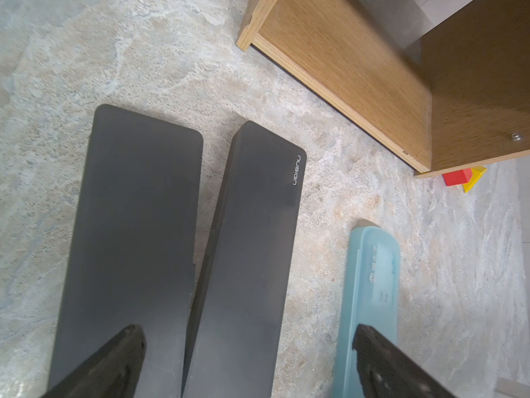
For alignment with the branded matte black rectangular case at pixel (129, 280), the direction of travel is left.
From the viewpoint of this photo, the branded matte black rectangular case at pixel (129, 280) is 14 centimetres away.
From where the picture was taken, the teal case at pixel (371, 288) is about 24 centimetres away.
